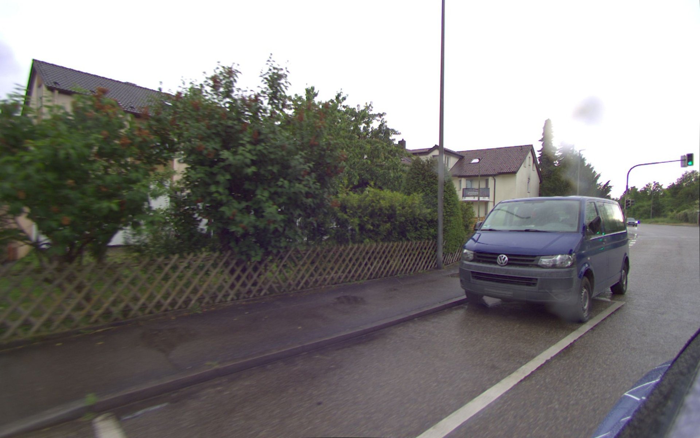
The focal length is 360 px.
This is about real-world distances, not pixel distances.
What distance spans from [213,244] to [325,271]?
2.23m

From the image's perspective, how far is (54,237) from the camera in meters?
4.11

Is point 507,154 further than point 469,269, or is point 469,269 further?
point 507,154

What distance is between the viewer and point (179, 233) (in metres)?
5.76

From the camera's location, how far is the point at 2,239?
169 inches

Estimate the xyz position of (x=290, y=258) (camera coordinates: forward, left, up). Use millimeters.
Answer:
(7447, 1129, -856)

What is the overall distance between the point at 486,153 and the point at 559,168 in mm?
8984

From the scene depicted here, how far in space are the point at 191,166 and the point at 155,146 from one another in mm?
633

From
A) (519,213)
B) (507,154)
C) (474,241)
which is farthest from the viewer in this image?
(507,154)

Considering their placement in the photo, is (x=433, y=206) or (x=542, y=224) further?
(x=433, y=206)

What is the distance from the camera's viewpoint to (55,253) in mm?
4962

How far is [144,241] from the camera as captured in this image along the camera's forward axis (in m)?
5.88

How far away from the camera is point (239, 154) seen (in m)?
5.55

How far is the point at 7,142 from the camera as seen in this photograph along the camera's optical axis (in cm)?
434

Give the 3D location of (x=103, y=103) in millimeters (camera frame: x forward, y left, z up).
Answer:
(4870, 3258, 1442)

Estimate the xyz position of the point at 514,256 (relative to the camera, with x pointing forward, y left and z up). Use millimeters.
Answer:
(5510, -2572, -604)

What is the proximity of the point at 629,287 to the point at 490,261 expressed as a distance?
4141 mm

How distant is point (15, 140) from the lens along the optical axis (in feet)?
14.4

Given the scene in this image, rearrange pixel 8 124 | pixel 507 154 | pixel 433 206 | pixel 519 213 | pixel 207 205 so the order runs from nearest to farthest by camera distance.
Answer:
1. pixel 8 124
2. pixel 207 205
3. pixel 519 213
4. pixel 433 206
5. pixel 507 154

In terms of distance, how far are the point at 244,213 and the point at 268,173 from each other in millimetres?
749

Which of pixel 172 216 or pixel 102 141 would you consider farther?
pixel 172 216

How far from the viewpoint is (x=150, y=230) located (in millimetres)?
4924

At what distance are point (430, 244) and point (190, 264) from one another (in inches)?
236
